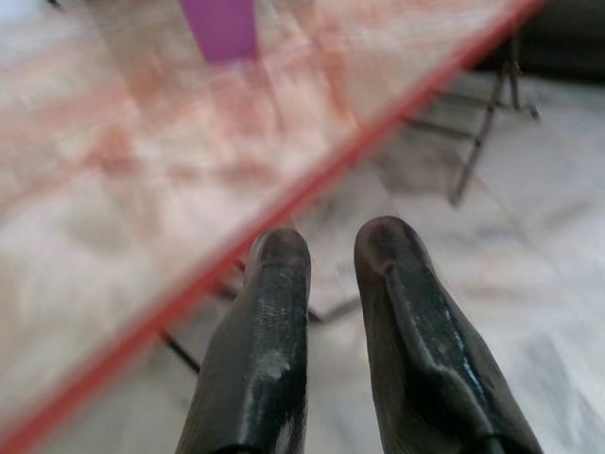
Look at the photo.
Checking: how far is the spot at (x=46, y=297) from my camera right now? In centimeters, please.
17.7 cm

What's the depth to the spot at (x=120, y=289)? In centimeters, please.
17.4 cm

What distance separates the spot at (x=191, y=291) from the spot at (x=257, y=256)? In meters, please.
0.093 m

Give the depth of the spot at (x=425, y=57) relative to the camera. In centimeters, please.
29.0 cm

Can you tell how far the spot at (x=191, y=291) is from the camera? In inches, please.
6.6 in

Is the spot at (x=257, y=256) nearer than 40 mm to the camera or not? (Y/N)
N

